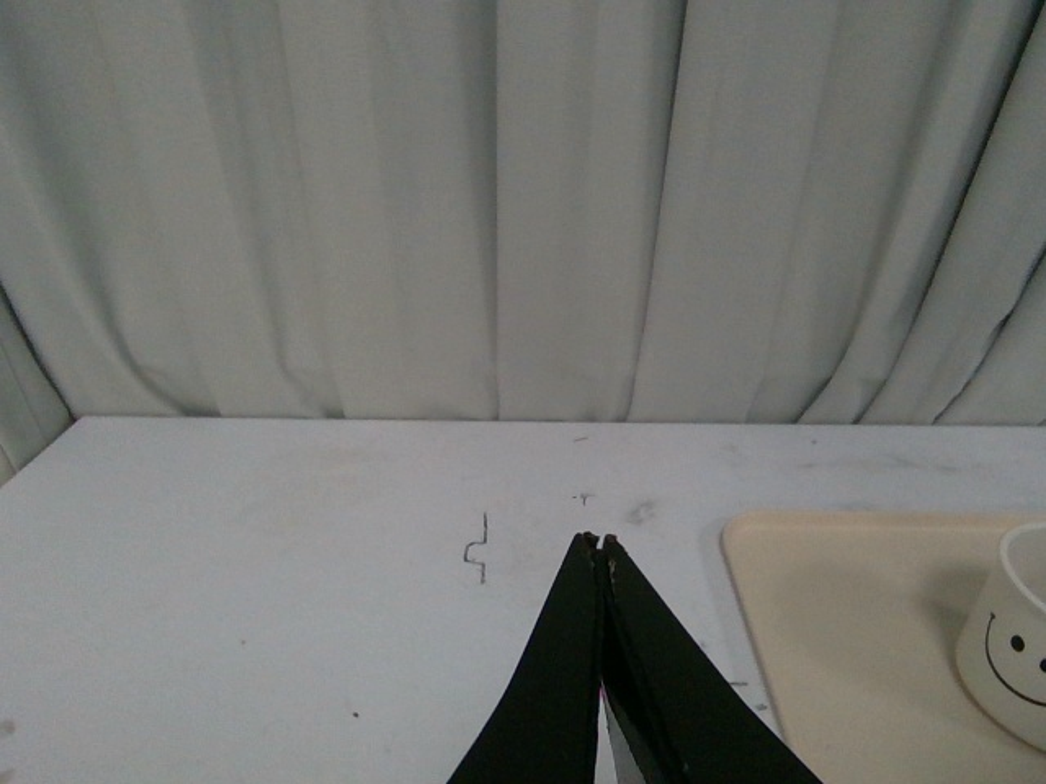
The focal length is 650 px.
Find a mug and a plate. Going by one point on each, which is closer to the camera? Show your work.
Mug: at (1017, 654), depth: about 32.7 cm
Plate: at (832, 621), depth: about 40.8 cm
Compare the depths: 32.7 < 40.8
Answer: mug
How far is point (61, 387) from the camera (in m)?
0.588
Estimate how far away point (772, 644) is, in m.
0.393
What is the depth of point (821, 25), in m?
0.408
